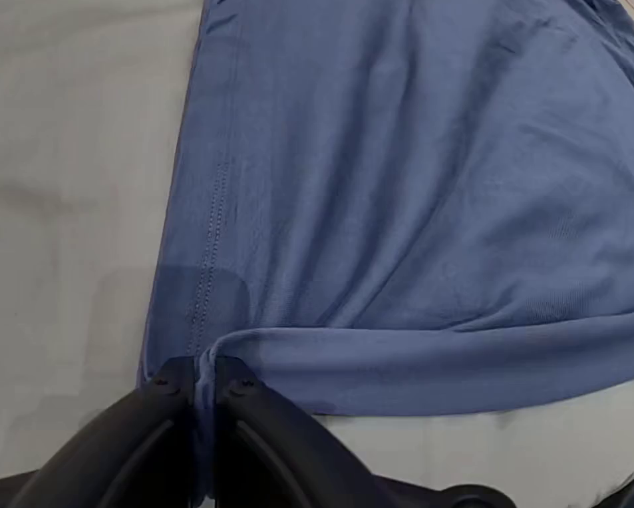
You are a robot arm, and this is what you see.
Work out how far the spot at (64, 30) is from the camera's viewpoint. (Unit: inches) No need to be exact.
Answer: around 5 inches
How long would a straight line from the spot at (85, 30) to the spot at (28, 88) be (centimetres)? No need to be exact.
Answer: around 4 centimetres
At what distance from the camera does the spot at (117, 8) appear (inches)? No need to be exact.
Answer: around 6 inches
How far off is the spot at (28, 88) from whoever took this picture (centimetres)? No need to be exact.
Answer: around 12 centimetres
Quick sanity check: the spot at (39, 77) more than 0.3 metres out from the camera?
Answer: nope
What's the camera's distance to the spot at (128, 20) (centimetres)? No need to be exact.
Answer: around 15 centimetres
